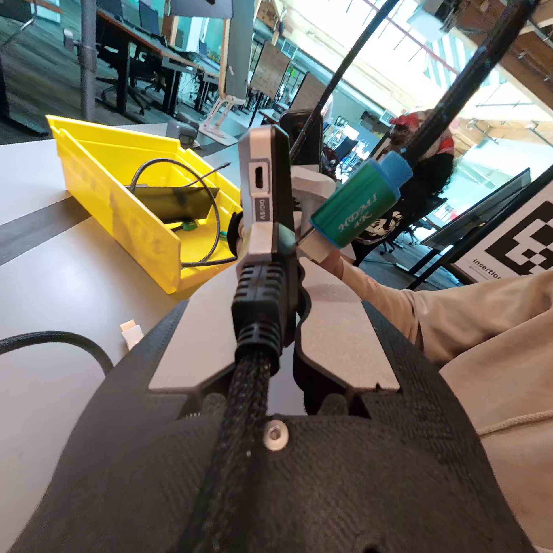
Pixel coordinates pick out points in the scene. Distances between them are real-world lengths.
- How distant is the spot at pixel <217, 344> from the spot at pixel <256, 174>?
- My estimate is 60 mm.
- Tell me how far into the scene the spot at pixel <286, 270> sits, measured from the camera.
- It's 86 mm away.
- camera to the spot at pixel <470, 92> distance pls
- 76 mm from the camera.
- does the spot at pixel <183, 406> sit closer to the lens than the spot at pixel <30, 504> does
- Yes
